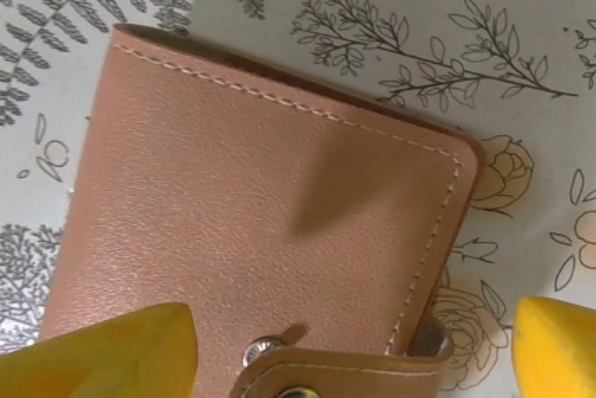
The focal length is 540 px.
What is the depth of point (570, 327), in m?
0.077
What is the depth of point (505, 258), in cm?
11.9
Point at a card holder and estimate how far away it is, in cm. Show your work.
Location: (250, 192)
Edges: (68, 218), (429, 303)
Apparent size = sqrt((429 - 68)**2 + (303 - 218)**2) = 371 px
Actual size ~ 7.1 cm
Depth = focal length * actual size / apparent size = 540 * 7.1 / 371 = 10.3 cm
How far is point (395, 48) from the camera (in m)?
0.113
